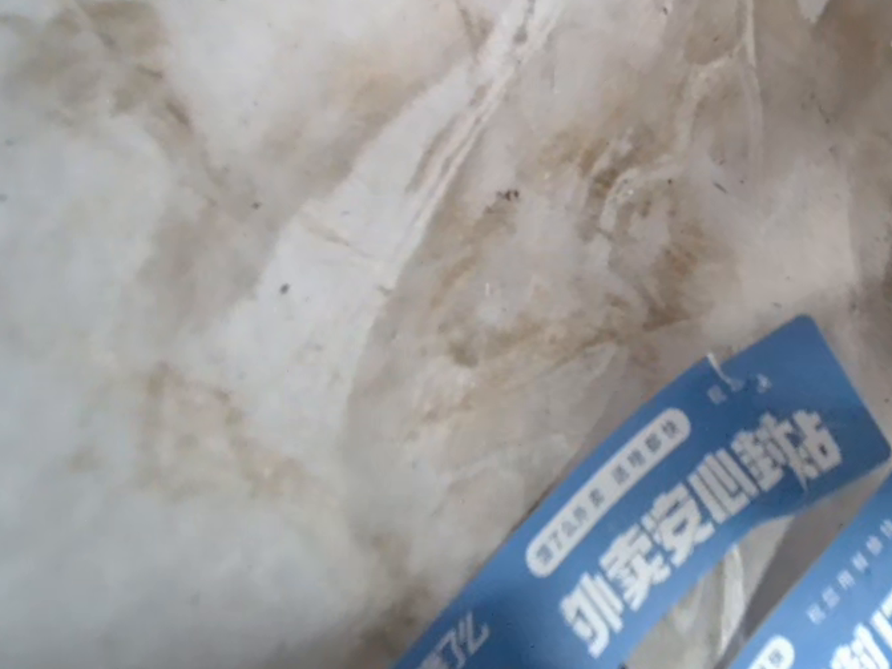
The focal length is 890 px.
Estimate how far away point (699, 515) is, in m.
0.12
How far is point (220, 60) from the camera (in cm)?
10.5
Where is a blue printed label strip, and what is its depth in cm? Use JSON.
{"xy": [755, 436], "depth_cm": 12.3}
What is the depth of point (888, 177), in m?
0.15
